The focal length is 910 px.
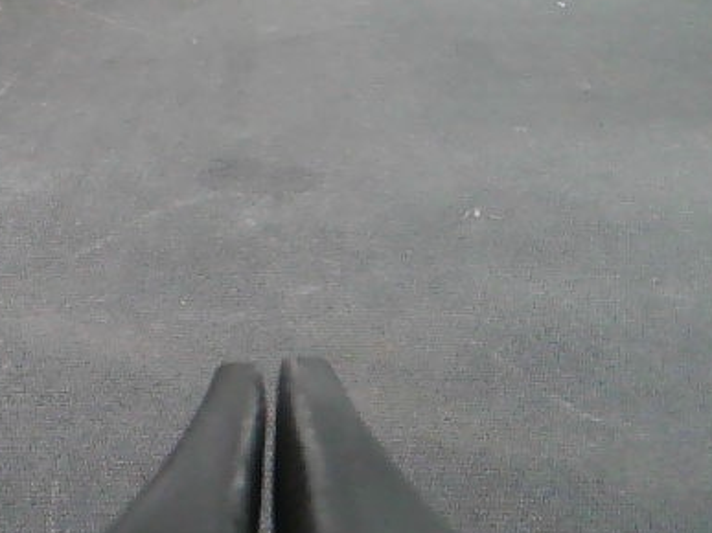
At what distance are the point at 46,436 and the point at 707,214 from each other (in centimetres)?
36.0

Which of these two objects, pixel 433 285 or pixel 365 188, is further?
pixel 365 188

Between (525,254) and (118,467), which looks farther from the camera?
(525,254)

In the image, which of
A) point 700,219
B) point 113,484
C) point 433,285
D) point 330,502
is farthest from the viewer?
point 700,219

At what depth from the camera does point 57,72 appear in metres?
0.645

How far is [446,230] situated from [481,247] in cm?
2.1

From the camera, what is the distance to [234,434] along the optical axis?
0.097 m

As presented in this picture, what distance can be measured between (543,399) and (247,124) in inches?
11.57

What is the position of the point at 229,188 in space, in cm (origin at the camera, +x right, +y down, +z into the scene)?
(-7.1, -4.4, 50.7)

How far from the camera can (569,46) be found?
2.438 feet

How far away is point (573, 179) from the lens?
538 mm

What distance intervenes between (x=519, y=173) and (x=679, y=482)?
24.0 cm

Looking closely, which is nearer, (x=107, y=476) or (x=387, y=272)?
(x=107, y=476)

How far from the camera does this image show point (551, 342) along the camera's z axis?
403 mm

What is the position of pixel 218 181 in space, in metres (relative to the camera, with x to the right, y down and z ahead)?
(-0.078, -0.049, 0.513)

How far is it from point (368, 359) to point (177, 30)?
17.74 inches

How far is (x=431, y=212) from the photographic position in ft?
1.625

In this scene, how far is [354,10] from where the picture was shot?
80.4 centimetres

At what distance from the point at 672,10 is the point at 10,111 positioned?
0.591m

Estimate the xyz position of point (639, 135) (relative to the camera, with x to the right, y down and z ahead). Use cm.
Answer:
(17.9, -8.4, 59.6)

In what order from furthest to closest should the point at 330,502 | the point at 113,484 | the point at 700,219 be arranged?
the point at 700,219 > the point at 113,484 > the point at 330,502

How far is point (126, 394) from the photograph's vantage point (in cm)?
35.7

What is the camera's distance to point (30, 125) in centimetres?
56.5
